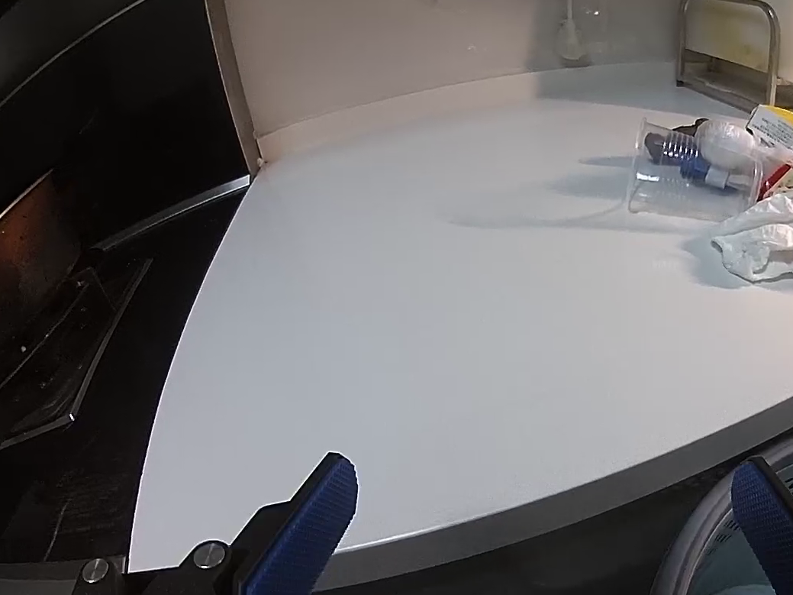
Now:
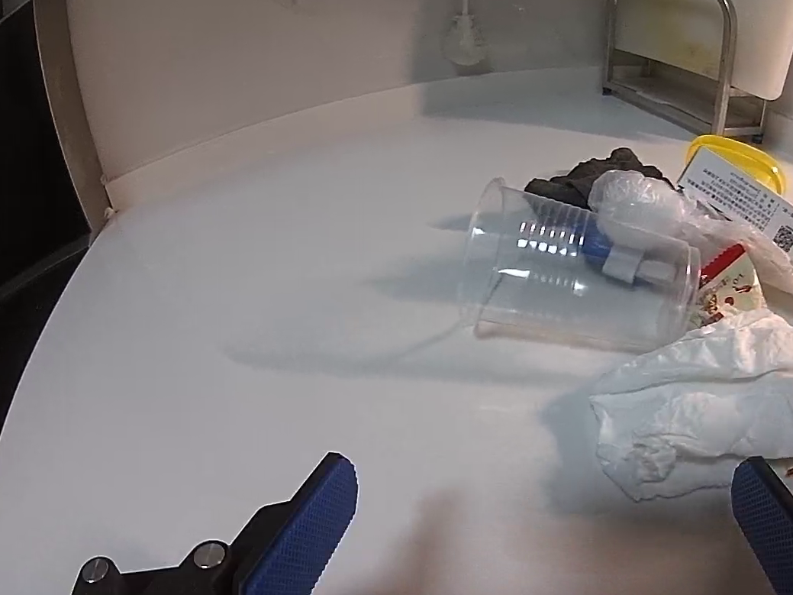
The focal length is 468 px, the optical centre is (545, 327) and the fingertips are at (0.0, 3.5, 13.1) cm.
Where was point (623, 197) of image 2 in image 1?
[718, 132]
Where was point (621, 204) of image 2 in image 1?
[717, 136]
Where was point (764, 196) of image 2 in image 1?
out of view
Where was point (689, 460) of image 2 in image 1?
[776, 259]
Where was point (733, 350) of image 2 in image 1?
[788, 206]
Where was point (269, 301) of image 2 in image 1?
[469, 197]
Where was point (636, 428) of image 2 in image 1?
[743, 242]
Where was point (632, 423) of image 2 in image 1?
[740, 242]
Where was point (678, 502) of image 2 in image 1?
[774, 282]
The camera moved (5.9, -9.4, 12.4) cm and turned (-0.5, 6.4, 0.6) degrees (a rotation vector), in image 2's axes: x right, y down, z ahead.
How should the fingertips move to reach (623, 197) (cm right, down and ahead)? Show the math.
Same point in image 1: (718, 132)
Lens distortion: too large to triangulate
Depth ≈ 21.9 cm
Right of the camera ≈ 3.8 cm
Down from the camera ≈ -6.3 cm
From the fingertips = (right, down, depth) − fingertips = (3.8, -6.3, 21.9) − (0.0, 3.5, 13.1) = (3.8, -9.8, 8.8) cm
Between the fingers? no
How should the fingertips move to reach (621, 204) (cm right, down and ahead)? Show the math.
Same point in image 1: (717, 136)
Lens distortion: too large to triangulate
Depth ≈ 21.8 cm
Right of the camera ≈ 3.7 cm
Down from the camera ≈ -5.9 cm
From the fingertips = (right, down, depth) − fingertips = (3.7, -5.9, 21.8) − (0.0, 3.5, 13.1) = (3.7, -9.4, 8.7) cm
Between the fingers? no
